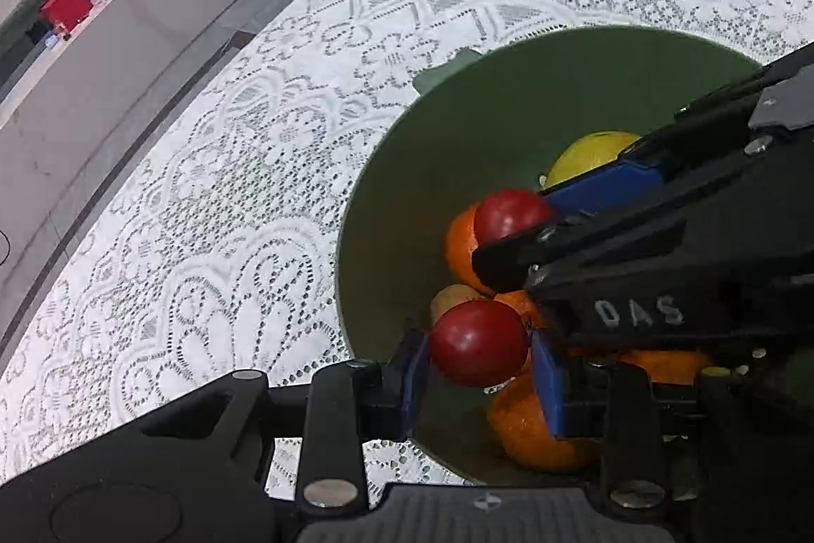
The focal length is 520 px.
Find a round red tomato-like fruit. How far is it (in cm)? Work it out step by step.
Position in the image: (477, 342)
Endpoints: (478, 299), (478, 387)
Span in the image = 387 - 299 = 88 px
Physical span ≈ 2.7 cm
Distance from the camera = focal length × physical span / span in the image = 520 × 2.7 / 88 = 16.0 cm
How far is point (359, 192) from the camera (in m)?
0.205
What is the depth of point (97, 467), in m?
0.053
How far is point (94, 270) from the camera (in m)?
0.351
